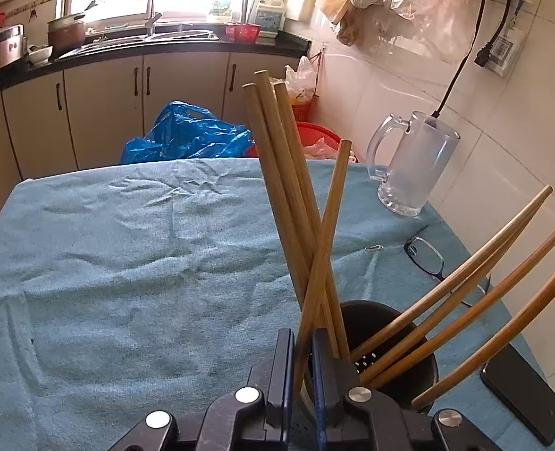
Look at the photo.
[INFO] the cloth at (116, 278) ↔ the surface at (478, 98) distance: 675mm
[INFO] distance from camera to the cloth at (116, 278): 251mm
[INFO] distance camera to the surface at (331, 423): 64mm
[INFO] depth of the surface at (168, 429): 57mm
[INFO] Distance (the surface at (240, 149), the surface at (220, 23)): 1249mm
